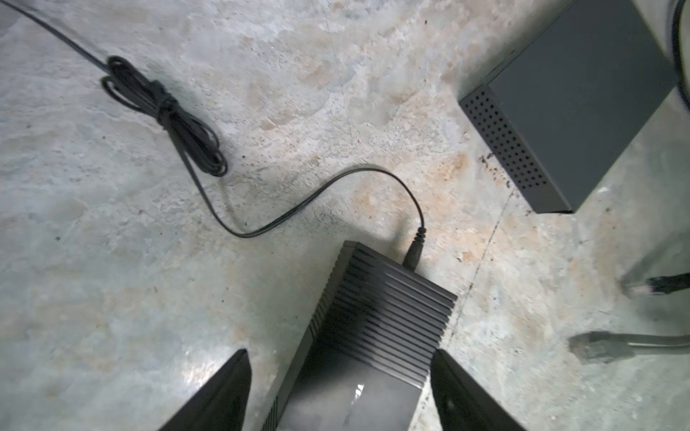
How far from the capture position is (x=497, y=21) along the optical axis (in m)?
0.19

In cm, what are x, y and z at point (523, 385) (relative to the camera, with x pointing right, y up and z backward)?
(13.1, -10.9, -17.2)

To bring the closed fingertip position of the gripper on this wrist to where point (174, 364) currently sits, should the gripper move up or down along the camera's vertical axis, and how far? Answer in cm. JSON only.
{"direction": "down", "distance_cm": 2.0}

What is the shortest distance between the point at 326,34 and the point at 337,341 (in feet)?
0.57

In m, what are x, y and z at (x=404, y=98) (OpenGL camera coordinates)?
(0.045, 0.079, -0.168)

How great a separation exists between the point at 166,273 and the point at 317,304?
0.08 m

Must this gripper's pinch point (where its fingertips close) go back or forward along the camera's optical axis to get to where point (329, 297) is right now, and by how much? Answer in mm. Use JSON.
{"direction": "forward", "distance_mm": 30}

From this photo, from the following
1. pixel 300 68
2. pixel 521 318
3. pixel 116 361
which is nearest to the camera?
pixel 116 361

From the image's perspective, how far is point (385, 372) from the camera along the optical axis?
0.12 metres

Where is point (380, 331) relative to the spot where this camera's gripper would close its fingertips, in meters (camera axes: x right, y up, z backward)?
(0.021, -0.002, -0.030)

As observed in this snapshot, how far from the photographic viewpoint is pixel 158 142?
5.25 inches

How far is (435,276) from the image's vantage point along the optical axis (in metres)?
0.16

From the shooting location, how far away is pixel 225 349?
0.437ft

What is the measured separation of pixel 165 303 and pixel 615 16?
35.4 cm

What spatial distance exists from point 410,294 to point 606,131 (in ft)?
0.60

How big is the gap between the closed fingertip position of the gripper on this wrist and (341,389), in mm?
36

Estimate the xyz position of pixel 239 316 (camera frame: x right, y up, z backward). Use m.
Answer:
(-0.056, -0.050, -0.136)

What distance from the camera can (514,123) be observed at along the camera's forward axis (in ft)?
0.51

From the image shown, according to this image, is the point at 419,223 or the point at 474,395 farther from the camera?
the point at 419,223

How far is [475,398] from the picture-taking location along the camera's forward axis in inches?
2.67

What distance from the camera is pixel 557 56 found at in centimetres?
16.6

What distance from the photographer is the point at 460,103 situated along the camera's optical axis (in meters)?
0.17

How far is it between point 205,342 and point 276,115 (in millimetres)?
127

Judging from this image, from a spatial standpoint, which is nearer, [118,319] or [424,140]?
[118,319]

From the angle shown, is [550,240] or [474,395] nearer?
[474,395]

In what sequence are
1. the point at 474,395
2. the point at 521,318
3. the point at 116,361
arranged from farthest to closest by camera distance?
the point at 521,318
the point at 116,361
the point at 474,395

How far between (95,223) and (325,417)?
148 millimetres
